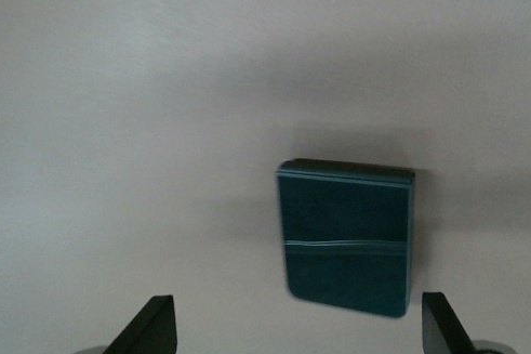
The gripper-frame move from the fingertips to the phone at pixel (x=345, y=240) is 20 millimeters right, 8 millimeters up and 47 millimeters forward.
